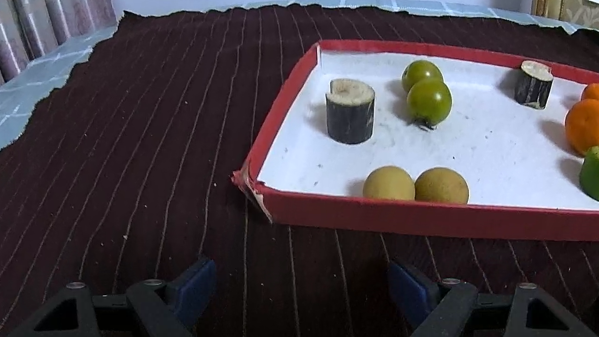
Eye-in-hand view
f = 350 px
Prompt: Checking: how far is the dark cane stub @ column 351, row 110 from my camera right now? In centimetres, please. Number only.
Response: 22.1

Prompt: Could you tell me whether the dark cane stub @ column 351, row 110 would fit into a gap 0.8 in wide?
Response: no

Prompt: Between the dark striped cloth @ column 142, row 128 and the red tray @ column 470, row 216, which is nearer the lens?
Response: red tray

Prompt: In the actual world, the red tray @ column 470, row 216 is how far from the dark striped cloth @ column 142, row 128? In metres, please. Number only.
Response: 0.265

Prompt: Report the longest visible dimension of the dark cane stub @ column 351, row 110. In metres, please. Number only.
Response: 0.046

